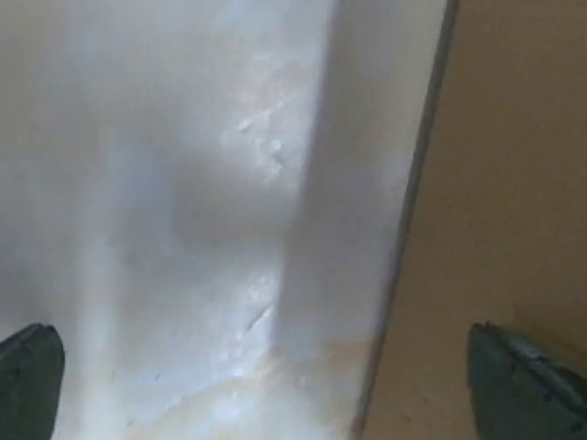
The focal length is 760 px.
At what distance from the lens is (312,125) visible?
0.16m

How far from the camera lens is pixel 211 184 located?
0.16m

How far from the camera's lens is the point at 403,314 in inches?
7.08

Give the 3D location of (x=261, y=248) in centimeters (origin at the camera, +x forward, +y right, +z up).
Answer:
(16.7, -0.7, -0.6)

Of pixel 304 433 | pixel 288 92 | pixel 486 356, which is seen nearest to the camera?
pixel 486 356

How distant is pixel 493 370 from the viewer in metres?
0.13

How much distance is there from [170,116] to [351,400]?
8.6 cm

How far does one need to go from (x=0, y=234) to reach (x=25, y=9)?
0.138ft

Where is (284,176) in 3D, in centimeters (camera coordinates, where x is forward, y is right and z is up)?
(16.4, -0.2, 0.9)

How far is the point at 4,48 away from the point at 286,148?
6.0 cm

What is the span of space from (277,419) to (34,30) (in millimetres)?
104

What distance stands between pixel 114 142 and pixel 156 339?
0.04 m

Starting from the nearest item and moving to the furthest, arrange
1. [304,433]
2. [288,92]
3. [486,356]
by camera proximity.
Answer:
[486,356] → [288,92] → [304,433]

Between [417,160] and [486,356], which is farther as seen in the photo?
[417,160]

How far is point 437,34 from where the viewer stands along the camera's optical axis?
0.557 ft

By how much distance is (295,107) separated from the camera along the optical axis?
161 millimetres

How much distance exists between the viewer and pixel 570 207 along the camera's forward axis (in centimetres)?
14.1

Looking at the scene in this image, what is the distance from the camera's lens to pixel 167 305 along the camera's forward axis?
0.16 m

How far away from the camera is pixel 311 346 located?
0.18 meters

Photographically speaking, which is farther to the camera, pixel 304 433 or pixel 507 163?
pixel 304 433

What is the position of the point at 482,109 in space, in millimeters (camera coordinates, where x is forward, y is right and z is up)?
(160, 39, 23)

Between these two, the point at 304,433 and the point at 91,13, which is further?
the point at 304,433

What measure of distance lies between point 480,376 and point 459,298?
27 millimetres
